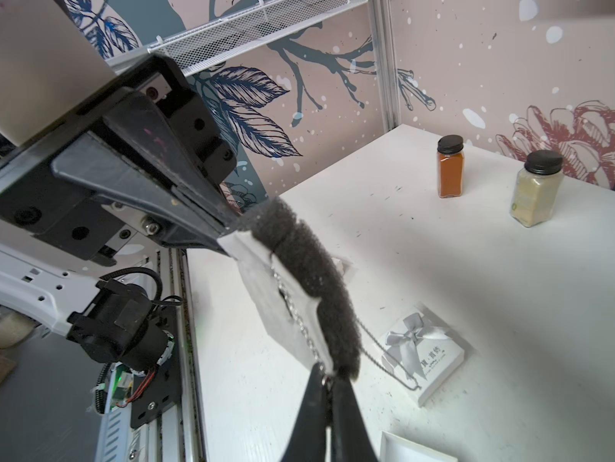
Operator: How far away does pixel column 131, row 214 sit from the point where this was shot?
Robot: Approx. 13.8cm.
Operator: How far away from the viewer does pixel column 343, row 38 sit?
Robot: Approx. 66.6cm.
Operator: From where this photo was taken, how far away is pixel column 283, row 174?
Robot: Approx. 77.1cm.
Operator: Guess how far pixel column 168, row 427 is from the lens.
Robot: Approx. 38.0cm.
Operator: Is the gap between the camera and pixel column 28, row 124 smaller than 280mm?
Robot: Yes.
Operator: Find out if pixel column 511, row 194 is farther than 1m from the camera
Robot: No.
